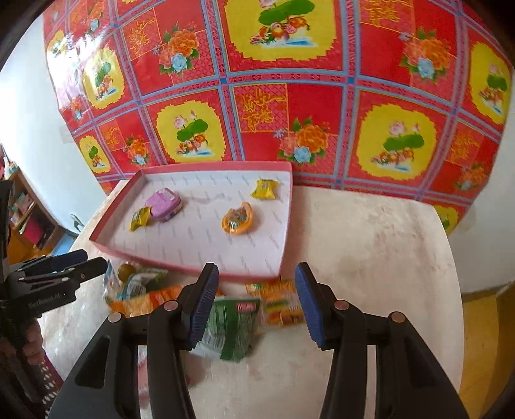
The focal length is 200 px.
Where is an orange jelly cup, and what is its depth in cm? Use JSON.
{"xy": [237, 219], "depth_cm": 22.4}
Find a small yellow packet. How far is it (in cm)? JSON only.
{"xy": [263, 189], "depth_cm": 25.3}
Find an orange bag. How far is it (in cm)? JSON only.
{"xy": [280, 303], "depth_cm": 15.3}
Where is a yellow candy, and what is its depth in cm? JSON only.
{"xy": [139, 218], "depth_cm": 24.2}
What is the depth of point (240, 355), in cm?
12.7
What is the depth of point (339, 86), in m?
0.17
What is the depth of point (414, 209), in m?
0.22
